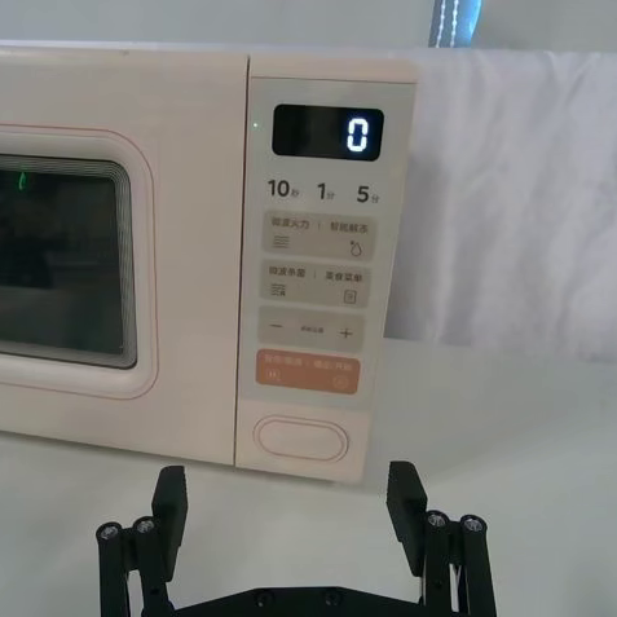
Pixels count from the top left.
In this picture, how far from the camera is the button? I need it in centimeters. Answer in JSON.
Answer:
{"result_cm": 30.3}
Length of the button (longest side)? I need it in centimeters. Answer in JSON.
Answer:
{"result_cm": 5.7}
